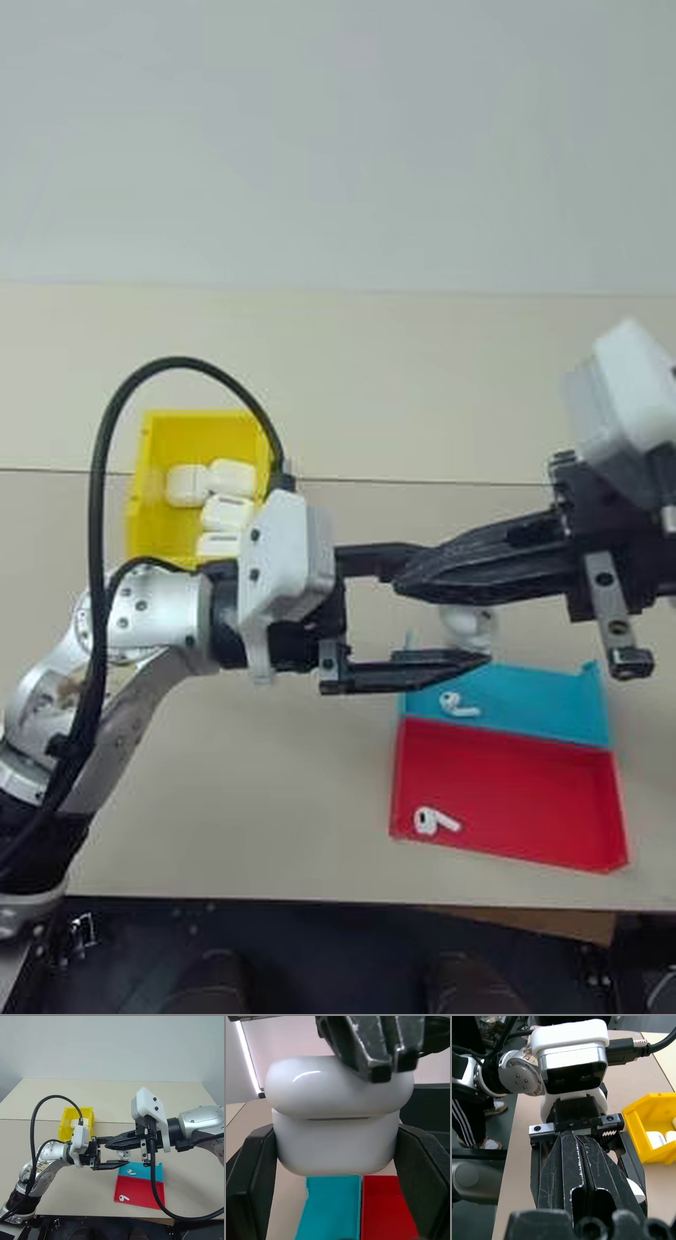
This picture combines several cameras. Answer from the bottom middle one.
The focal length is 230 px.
Operator: Not the length, the width: how wide is the white case at pixel <338, 1124>?
Robot: Just about 4.7 centimetres.
